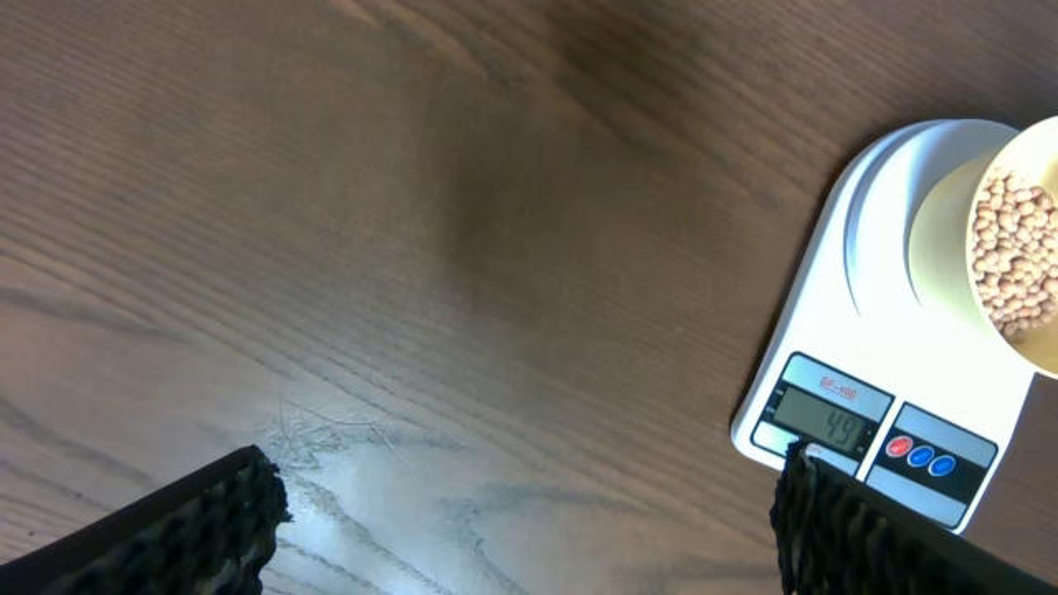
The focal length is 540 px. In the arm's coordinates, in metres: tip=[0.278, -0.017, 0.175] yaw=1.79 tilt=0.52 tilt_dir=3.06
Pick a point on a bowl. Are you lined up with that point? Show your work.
Bowl: pixel (943, 228)
Spot straight below the gripper: (469, 378)
Offset right in the image ≈ 0.208 m
Offset up in the image ≈ 0.074 m
Image right, in the arm's axes = (cos(yaw), sin(yaw)) = (cos(1.79), sin(1.79)) = (-0.217, 0.976)
Image up, in the arm's axes = (-sin(yaw), cos(yaw)) = (-0.976, -0.217)
Move = offset right * image right + offset up * image up = 0.208 * (-0.217, 0.976) + 0.074 * (-0.976, -0.217) = (-0.117, 0.187) m
Goal = tip + move = (0.278, -0.017) + (-0.117, 0.187) = (0.161, 0.170) m
Distance to move = sqrt((-0.117)^2 + 0.187^2) = 0.221 m
Lined up (within 0.02 m)? 0.221 >= 0.02, so no
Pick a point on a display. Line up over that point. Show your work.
Display: pixel (805, 414)
Spot straight below the gripper: (469, 378)
Offset right in the image ≈ 0.176 m
Offset up in the image ≈ -0.018 m
Image right, in the arm's axes = (cos(yaw), sin(yaw)) = (cos(1.79), sin(1.79)) = (-0.217, 0.976)
Image up, in the arm's axes = (-sin(yaw), cos(yaw)) = (-0.976, -0.217)
Move = offset right * image right + offset up * image up = 0.176 * (-0.217, 0.976) + (-0.018) * (-0.976, -0.217) = (-0.021, 0.176) m
Goal = tip + move = (0.278, -0.017) + (-0.021, 0.176) = (0.257, 0.159) m
Distance to move = sqrt((-0.021)^2 + 0.176^2) = 0.177 m
Already lined up (within 0.02 m)? 0.177 >= 0.02, so no
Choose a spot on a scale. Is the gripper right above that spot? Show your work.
Scale: pixel (883, 382)
Spot straight below the gripper: (469, 378)
Offset right in the image ≈ 0.220 m
Offset up in the image ≈ -0.001 m
Image right, in the arm's axes = (cos(yaw), sin(yaw)) = (cos(1.79), sin(1.79)) = (-0.217, 0.976)
Image up, in the arm's axes = (-sin(yaw), cos(yaw)) = (-0.976, -0.217)
Move = offset right * image right + offset up * image up = 0.220 * (-0.217, 0.976) + (-0.001) * (-0.976, -0.217) = (-0.047, 0.215) m
Goal = tip + move = (0.278, -0.017) + (-0.047, 0.215) = (0.231, 0.198) m
Distance to move = sqrt((-0.047)^2 + 0.215^2) = 0.220 m
Lined up (within 0.02 m)? 0.220 >= 0.02, so no
